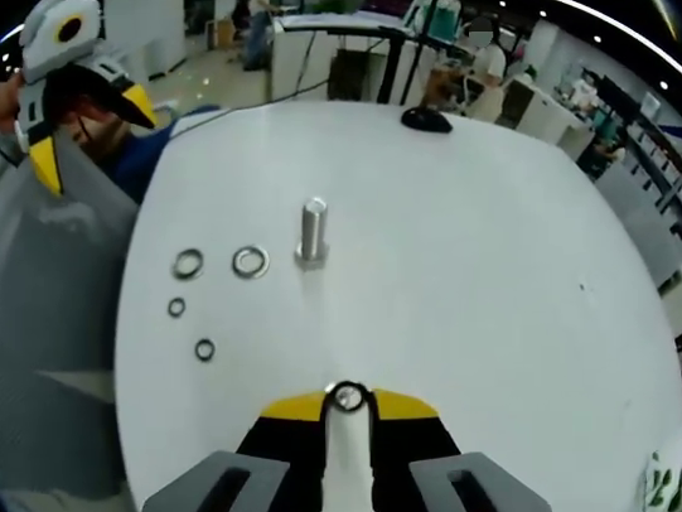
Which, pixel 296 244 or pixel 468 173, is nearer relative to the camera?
pixel 296 244

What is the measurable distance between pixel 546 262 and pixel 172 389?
46.2 cm

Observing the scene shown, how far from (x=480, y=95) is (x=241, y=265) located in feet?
7.104

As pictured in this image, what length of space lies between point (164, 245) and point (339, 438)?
0.813 ft

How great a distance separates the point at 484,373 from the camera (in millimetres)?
201

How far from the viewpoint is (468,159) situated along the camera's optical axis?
0.419 metres

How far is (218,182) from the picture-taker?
30.1cm

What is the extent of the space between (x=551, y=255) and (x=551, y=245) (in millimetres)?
26

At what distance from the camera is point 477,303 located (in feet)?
0.803

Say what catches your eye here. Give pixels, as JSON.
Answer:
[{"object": "small washer", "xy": [349, 400]}]

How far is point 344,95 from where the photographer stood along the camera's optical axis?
203.8 cm

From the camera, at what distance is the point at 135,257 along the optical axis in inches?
8.81

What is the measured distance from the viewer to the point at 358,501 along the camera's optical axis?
0.430 ft

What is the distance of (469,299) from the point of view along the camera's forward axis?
0.246 m

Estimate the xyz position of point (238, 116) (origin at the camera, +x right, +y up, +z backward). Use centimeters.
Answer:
(-18.2, 25.4, -41.0)

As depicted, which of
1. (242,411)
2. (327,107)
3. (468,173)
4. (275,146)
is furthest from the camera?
(327,107)

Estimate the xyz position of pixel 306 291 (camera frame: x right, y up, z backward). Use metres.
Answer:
(-0.030, -0.031, -0.229)

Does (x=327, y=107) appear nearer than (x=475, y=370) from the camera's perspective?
No
